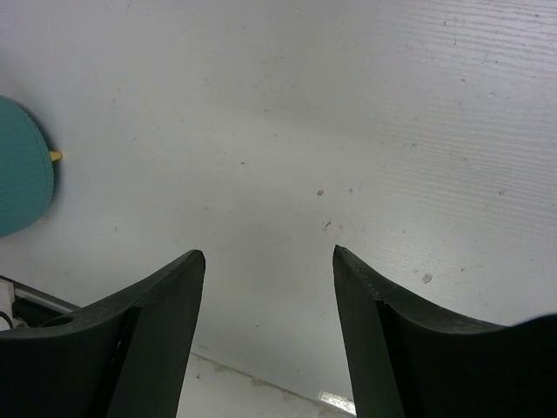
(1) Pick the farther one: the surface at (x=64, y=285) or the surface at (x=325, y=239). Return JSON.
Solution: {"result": "surface at (x=64, y=285)"}
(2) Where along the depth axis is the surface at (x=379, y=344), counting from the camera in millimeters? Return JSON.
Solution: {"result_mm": 79}
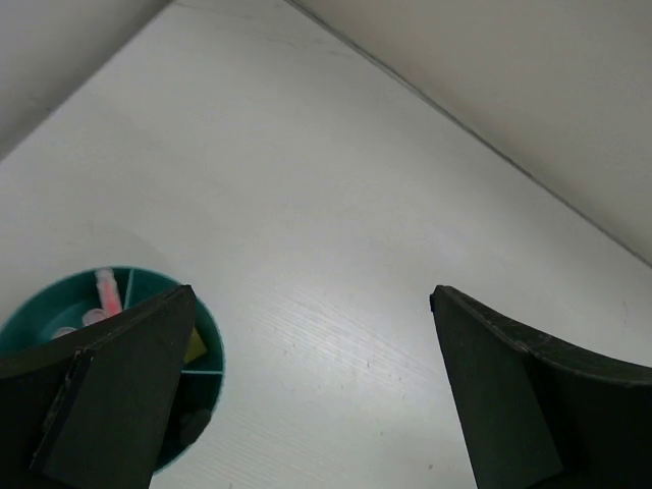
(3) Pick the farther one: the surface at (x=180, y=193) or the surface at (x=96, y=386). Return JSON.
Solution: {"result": "surface at (x=180, y=193)"}
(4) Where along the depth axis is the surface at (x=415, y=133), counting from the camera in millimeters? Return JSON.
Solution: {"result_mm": 598}
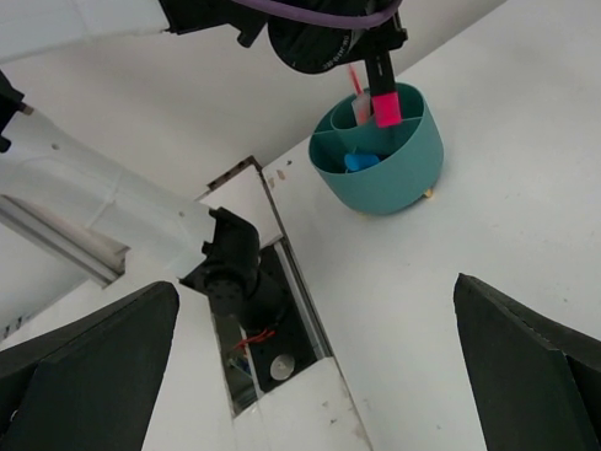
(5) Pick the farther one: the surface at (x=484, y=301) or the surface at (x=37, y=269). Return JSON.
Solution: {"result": "surface at (x=37, y=269)"}
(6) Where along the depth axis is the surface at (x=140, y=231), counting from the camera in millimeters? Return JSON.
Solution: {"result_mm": 447}
